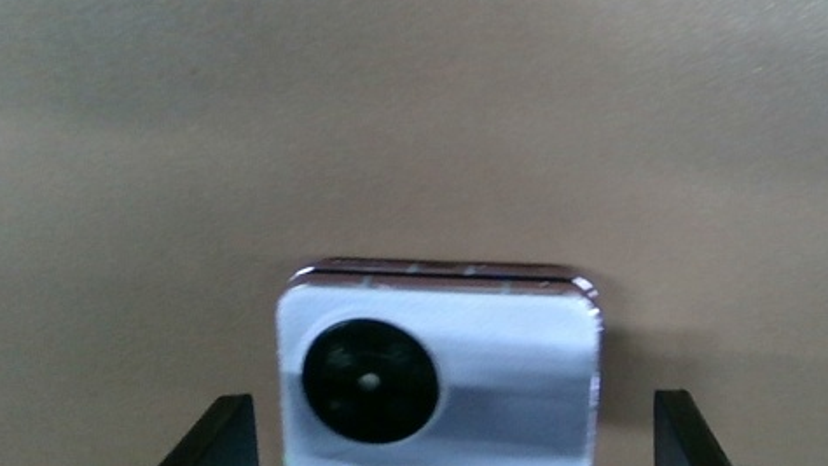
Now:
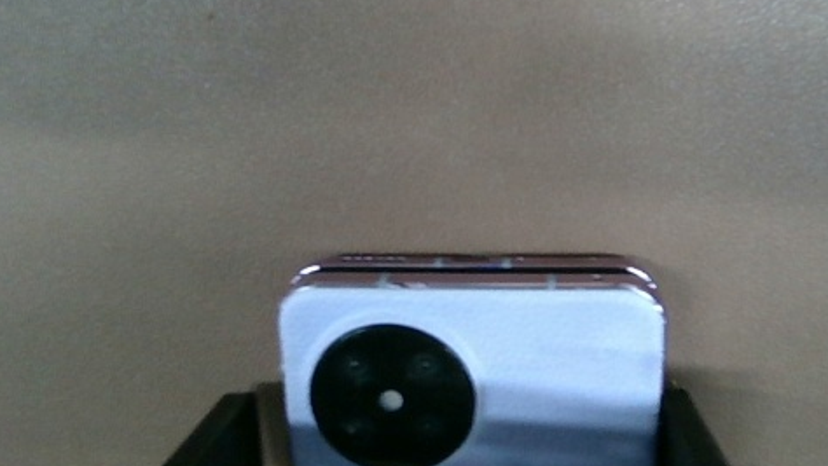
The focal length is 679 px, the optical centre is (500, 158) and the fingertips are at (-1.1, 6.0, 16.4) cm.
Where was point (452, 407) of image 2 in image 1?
[419, 390]
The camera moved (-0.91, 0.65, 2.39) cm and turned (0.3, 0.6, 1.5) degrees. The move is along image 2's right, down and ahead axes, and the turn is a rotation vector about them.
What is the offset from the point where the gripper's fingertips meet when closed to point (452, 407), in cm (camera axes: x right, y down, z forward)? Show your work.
Match in image 1: (419, 390)
Lens distortion: small
Corrected for the turn = (419, 390) rotated by (-0.3, -0.6, -1.5) degrees = (418, 396)
Disparity in x = 418 − 452 = -34 px
Pixels from centre = 418 − 500 = -82 px
Depth = (focal length × move right − pixels from centre × move ahead) / disparity = (679 × (-0.91) − (-82) × 2.39) / (-34) = (-617.89 − (-195.98)) / (-34) = -421.91 / (-34) = 12.4 cm
Right of the camera = (x − centre x) × depth / focal length = (452 − 500) × 12.4 / 679 = -0.9 cm
Down from the camera = (y − centre y) × depth / focal length = (407 − 158) × 12.4 / 679 = 4.5 cm
Offset = (right, down, depth) − fingertips = (-0.9, 4.5, 12.4) − (-1.1, 6.0, 16.4) = (0.2, -1.5, -4.0) cm
Between the fingers? no
